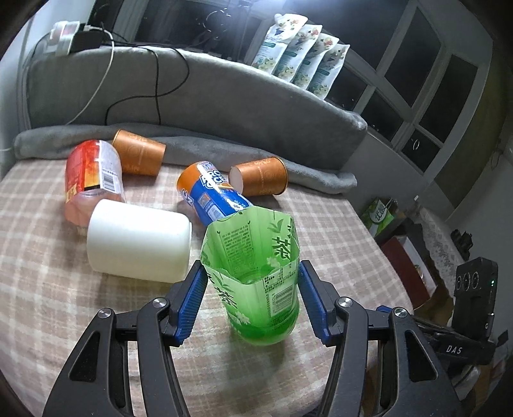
Before I do anything, I need to know how wide the green cup at (250, 249) is. (in cm) Tell me briefly. -> Probably around 4.8 cm.
Give the depth of the grey blanket at (202, 148) relative to the camera. (in cm) Tell me briefly. -> About 32.1 cm from the camera.
How far is the orange cup at (141, 155) from where the picture was taken (cm)? Tell me briefly. -> Around 24.0 cm.
